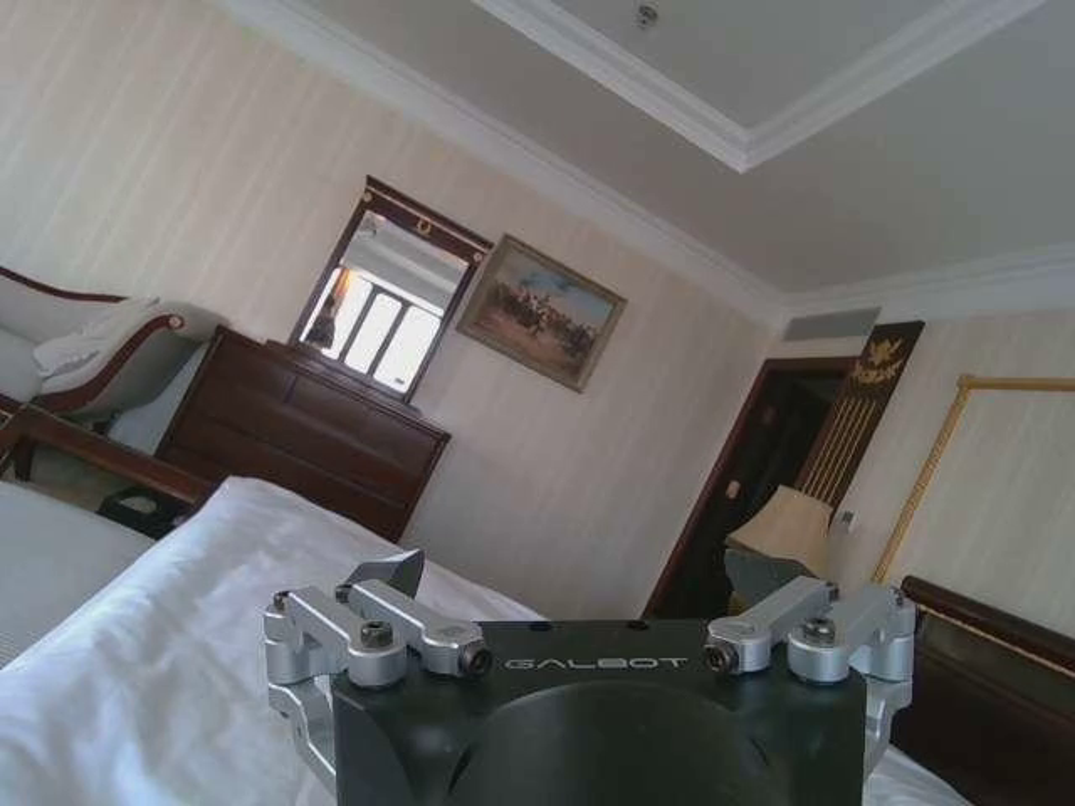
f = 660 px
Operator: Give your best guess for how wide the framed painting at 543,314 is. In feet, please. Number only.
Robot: 2.6
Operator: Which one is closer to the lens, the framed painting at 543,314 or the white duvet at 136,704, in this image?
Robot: white duvet
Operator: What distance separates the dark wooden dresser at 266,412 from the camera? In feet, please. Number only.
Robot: 10.0
